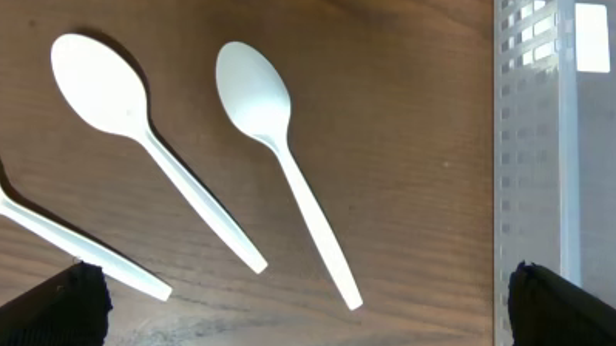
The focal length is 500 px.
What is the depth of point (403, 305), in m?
0.293
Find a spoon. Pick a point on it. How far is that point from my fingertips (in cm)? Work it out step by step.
Where the fingertips would meet: at (297, 291), depth ≈ 9.5 cm
Spoon: at (253, 91), depth ≈ 29.1 cm
Forward = object depth - fingertip depth = 29.1 - 9.5 = 19.6 cm
Right of the fingertips ≈ -2.7 cm
Down from the fingertips ≈ -4.6 cm
Total distance = sqrt(forward^2 + right^2 + down^2) = sqrt(19.6^2 + (-2.7)^2 + (-4.6)^2) = 20.3 cm
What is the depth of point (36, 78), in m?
0.283
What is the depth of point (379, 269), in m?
0.293
